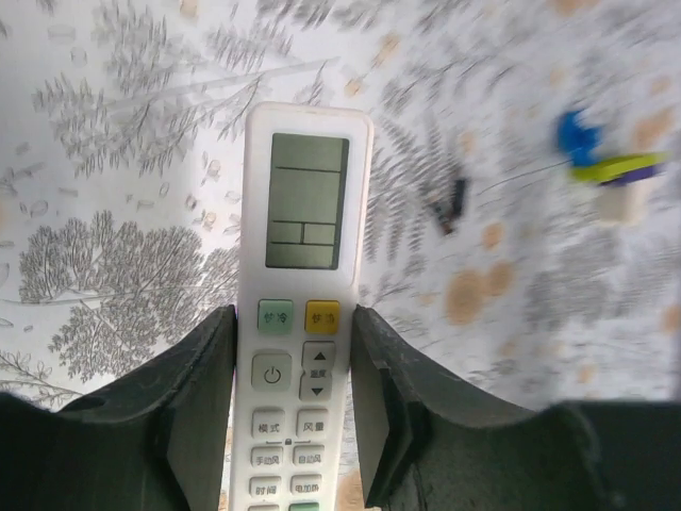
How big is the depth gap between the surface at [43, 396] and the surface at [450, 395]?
0.137 m
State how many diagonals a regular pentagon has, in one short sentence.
A regular pentagon has five diagonals.
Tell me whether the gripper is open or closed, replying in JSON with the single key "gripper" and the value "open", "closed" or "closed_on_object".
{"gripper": "closed_on_object"}
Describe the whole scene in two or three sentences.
A white air-conditioner remote with a grey-green screen and Chinese-labelled buttons is positioned between two black gripper fingers. Behind it is a pale surface printed with grey leafy branches and tan spots. A small dark object and a blurry cluster of blue, yellow-green, purple and white items lie toward the right.
